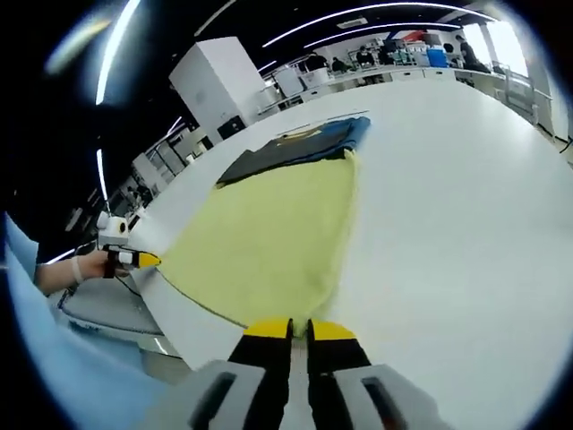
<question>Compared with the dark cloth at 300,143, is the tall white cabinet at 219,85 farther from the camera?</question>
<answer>Yes.</answer>
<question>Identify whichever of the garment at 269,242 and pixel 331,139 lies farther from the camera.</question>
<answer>Pixel 331,139.</answer>
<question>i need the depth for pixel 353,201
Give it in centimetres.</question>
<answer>18 cm.</answer>
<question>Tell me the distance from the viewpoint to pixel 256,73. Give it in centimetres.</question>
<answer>237 cm.</answer>
